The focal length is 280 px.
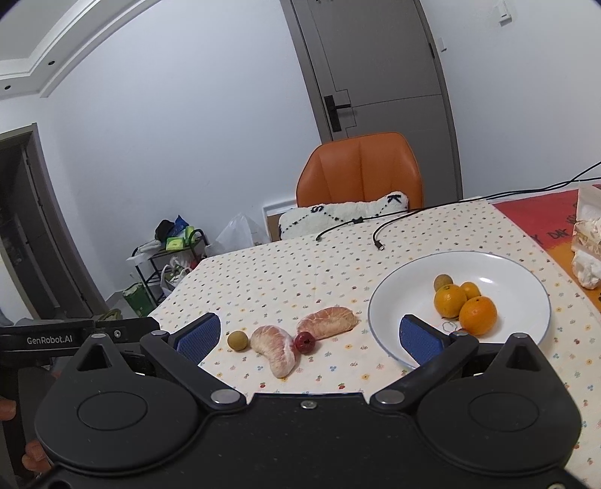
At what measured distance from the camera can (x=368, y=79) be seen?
4.911ft

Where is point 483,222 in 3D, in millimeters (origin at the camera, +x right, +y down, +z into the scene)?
(344, -51, 475)

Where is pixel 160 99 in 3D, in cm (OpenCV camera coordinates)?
(-106.6, -107.4, 160.7)

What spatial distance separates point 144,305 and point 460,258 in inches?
91.48

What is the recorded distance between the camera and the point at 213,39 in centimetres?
142.2

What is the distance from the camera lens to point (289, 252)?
593mm

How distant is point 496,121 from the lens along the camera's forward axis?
1027mm

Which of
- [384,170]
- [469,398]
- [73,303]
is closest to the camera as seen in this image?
[469,398]

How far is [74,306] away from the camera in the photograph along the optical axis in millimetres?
2250

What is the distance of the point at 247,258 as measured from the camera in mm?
626

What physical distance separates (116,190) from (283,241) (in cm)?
206.7

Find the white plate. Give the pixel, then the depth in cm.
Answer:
(390,301), 32.4 cm

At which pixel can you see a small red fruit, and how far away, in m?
[304, 342], 0.311 m

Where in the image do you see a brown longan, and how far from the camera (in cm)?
(238, 340), 34.5 cm

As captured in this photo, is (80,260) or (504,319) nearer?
(504,319)

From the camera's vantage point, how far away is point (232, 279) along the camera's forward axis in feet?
1.803

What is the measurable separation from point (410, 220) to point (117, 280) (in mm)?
2797

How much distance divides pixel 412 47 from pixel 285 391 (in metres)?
1.926

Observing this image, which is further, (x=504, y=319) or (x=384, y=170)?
(x=384, y=170)

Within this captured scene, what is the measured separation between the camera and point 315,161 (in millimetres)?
1049
